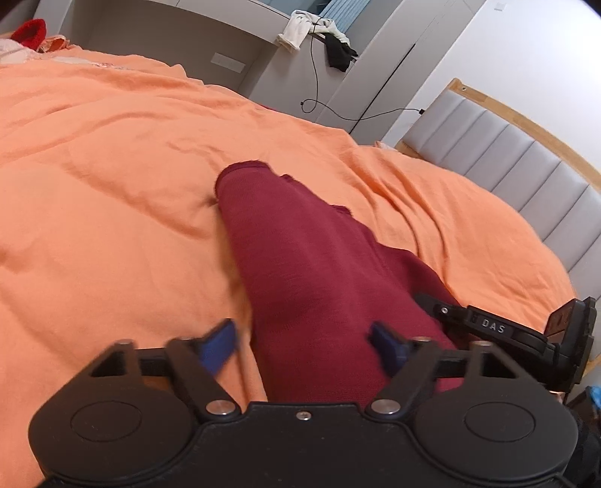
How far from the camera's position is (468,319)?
216 mm

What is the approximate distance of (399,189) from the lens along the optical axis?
539 millimetres

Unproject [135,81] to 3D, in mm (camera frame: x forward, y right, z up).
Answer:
(324, -276, 282)

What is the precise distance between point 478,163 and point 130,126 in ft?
4.312

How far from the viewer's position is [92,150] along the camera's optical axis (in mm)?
184

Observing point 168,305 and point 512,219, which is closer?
point 168,305

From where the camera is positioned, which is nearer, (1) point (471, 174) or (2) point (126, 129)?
(2) point (126, 129)

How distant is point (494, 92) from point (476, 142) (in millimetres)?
555

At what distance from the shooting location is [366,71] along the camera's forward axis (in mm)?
1563

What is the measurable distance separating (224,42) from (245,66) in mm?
271

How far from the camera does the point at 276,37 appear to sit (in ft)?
4.182

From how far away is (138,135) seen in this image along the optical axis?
233 mm

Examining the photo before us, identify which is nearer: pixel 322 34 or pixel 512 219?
pixel 512 219

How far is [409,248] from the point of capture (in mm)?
389

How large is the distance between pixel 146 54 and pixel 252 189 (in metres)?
2.205

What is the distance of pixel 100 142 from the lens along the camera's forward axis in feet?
0.642

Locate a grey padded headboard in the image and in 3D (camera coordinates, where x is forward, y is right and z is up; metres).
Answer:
[526,158], at (0.873, 0.937, 0.420)

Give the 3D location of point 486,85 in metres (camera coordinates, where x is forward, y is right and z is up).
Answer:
(1.235, 1.115, 1.061)

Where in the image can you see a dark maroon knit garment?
(300, 255)

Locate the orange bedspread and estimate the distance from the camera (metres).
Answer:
[112, 169], 0.187 metres
